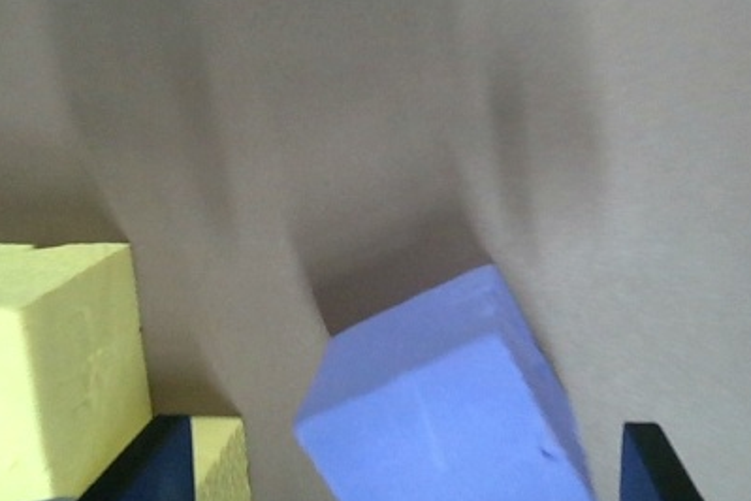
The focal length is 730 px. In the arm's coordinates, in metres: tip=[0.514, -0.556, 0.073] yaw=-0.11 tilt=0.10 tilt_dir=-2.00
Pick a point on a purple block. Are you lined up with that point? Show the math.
Purple block: pixel (437, 428)
Going straight down, the gripper lands at: (408, 459)
Error right in the image ≈ 0.006 m
Error up in the image ≈ 0.009 m
Image right, in the arm's axes = (cos(yaw), sin(yaw)) = (cos(-0.11), sin(-0.11)) = (0.994, -0.110)
Image up, in the arm's axes = (-sin(yaw), cos(yaw)) = (0.110, 0.994)
Move = error right × image right + error up × image up = 0.006 × (0.994, -0.110) + 0.009 × (0.110, 0.994) = (0.007, 0.008) m
New position = tip + move = (0.514, -0.556) + (0.007, 0.008) = (0.521, -0.548) m
Distance to move = √(0.007² + 0.008²) = 0.011 m
Lined up (within 0.02 m)? 0.011 < 0.02, so yes
